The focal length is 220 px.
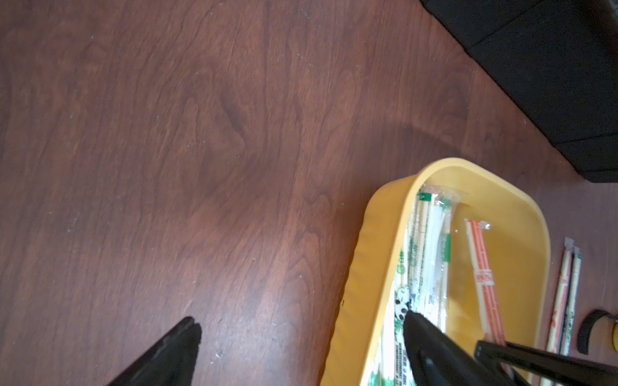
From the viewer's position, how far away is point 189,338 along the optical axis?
0.079 m

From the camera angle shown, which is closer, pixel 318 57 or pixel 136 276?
pixel 136 276

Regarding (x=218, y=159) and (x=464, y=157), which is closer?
(x=218, y=159)

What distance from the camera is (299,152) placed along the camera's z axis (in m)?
0.186

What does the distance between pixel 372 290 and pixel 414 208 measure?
3.44 inches

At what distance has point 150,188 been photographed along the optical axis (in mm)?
152

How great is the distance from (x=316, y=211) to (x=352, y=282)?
62 mm

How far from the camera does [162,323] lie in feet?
0.500

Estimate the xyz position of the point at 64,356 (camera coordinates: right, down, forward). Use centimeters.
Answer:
(-15.2, 9.6, 13.6)

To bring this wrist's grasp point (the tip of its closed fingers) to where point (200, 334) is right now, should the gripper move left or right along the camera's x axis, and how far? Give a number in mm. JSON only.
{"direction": "left", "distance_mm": 44}

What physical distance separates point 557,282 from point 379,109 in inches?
13.21

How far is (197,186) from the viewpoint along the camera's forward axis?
0.161 m

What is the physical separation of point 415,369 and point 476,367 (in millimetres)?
29

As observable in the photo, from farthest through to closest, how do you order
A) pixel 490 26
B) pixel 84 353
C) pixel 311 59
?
pixel 490 26
pixel 311 59
pixel 84 353

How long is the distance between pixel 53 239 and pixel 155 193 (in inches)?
2.43

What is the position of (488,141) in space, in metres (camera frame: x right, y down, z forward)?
(0.219, -0.061, 0.258)

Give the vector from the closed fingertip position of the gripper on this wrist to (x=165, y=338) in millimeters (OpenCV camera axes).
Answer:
(-47, -6, -24)

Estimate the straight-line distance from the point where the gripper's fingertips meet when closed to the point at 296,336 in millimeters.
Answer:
106

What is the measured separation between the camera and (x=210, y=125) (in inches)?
6.48

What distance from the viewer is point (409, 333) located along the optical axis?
92 millimetres

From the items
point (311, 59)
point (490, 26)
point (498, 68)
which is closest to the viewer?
point (311, 59)

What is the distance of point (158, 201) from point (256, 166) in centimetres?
7.2

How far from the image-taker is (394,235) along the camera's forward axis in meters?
0.142

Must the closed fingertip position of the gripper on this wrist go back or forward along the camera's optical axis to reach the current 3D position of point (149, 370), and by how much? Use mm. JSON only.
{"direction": "back", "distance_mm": 36}

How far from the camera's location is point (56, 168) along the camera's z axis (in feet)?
0.448

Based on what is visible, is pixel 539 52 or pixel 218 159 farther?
pixel 539 52

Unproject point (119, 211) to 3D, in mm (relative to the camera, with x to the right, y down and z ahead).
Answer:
(-126, 10, 146)
